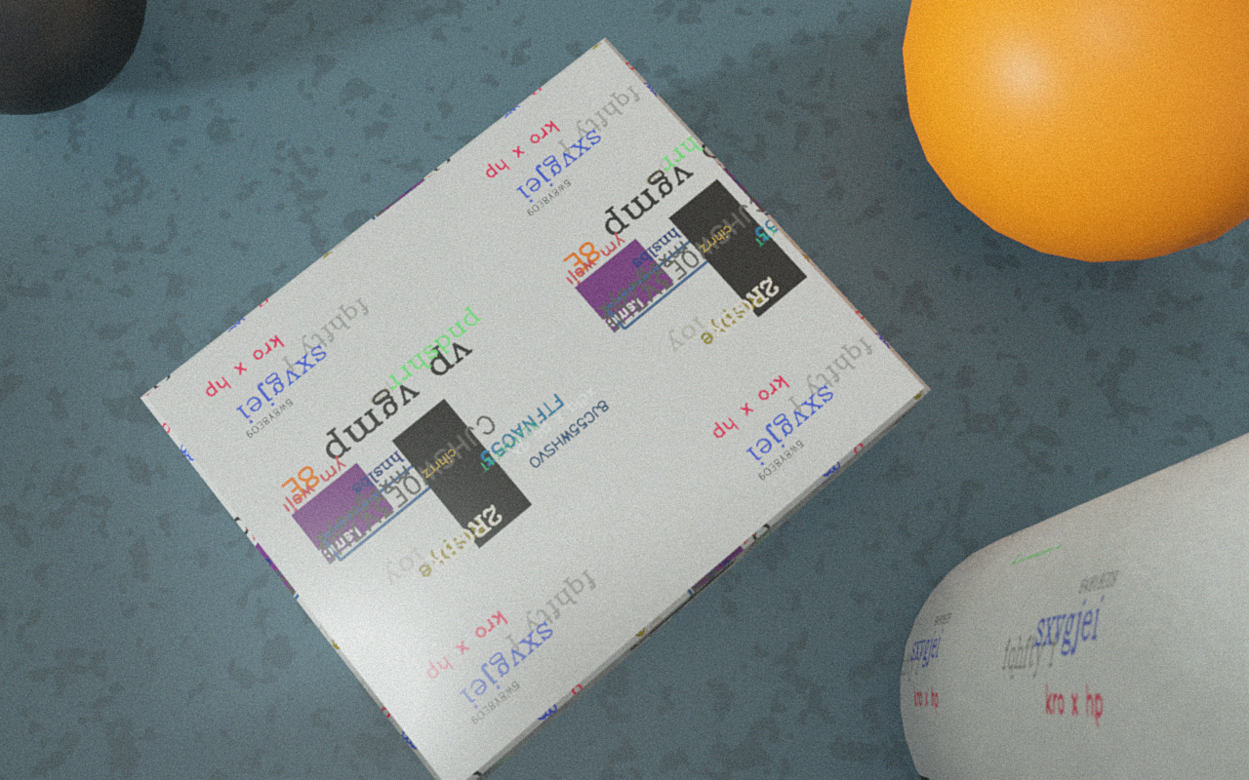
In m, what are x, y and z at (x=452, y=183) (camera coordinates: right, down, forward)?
(-0.026, -0.031, 0.197)

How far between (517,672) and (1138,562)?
0.310 feet

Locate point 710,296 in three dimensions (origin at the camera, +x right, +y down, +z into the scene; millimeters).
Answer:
(13, -14, 192)

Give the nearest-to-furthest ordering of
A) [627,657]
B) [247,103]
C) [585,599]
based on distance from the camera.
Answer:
[585,599], [627,657], [247,103]

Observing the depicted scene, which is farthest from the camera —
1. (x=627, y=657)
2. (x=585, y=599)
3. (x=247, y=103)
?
(x=247, y=103)

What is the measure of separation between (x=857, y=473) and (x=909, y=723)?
4.1cm

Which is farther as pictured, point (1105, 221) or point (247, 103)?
point (247, 103)

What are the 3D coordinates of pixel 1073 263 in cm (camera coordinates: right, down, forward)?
(7.6, -2.1, 22.1)

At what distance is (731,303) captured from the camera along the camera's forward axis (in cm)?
19.2

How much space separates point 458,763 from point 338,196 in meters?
0.102

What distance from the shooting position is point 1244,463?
101 millimetres

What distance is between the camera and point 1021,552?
16.0 centimetres

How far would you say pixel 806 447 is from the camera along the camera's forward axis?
0.187 meters

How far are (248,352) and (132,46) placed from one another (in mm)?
64

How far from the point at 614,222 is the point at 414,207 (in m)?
0.030

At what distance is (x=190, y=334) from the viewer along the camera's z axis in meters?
0.221

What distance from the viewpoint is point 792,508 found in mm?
188

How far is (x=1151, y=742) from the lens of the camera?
10.0 centimetres

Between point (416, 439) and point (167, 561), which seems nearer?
point (416, 439)

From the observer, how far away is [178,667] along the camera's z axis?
20.9 cm

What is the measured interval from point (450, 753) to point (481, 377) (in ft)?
0.174

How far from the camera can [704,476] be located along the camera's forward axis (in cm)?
18.6
